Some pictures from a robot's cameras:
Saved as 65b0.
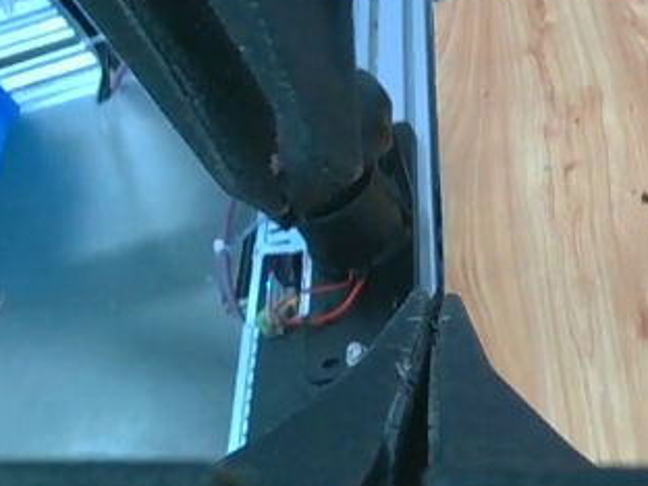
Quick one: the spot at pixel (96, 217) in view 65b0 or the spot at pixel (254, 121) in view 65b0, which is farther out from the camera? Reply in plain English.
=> Comparing the spot at pixel (254, 121) in view 65b0 with the spot at pixel (96, 217) in view 65b0, the object at greater depth is the spot at pixel (96, 217) in view 65b0.
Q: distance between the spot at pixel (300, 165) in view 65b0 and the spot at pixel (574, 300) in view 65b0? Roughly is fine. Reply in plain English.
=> As the crow flies, the spot at pixel (300, 165) in view 65b0 to the spot at pixel (574, 300) in view 65b0 is 16 inches.
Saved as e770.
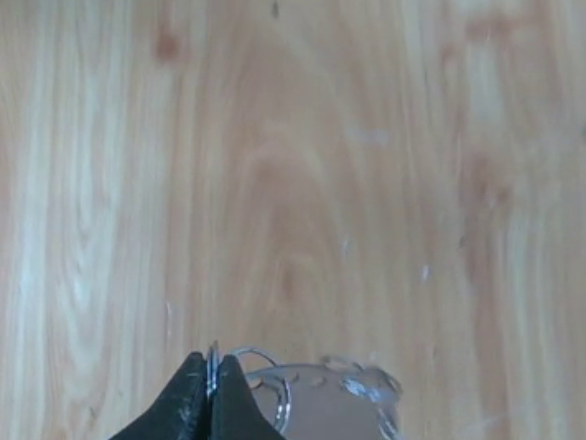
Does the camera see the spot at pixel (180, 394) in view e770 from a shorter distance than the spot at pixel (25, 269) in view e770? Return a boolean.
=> True
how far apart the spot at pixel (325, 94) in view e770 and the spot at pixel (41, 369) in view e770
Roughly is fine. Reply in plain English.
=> The spot at pixel (41, 369) in view e770 lies at a distance from the spot at pixel (325, 94) in view e770 of about 7 inches.
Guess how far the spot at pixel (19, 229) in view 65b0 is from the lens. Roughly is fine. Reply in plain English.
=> The camera is separated from the spot at pixel (19, 229) in view 65b0 by 30 inches.
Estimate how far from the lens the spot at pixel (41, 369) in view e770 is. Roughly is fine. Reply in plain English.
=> By my estimate, the spot at pixel (41, 369) in view e770 is 11 inches from the camera.
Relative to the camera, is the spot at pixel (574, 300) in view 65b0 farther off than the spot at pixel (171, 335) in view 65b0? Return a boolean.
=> False
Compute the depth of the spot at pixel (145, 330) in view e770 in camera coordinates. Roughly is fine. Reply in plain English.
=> The camera is separated from the spot at pixel (145, 330) in view e770 by 12 inches.
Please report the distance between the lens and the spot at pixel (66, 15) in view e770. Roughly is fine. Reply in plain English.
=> The spot at pixel (66, 15) in view e770 is at a depth of 13 inches.
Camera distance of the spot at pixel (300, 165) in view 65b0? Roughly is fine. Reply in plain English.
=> The distance from the camera to the spot at pixel (300, 165) in view 65b0 is 5 inches.
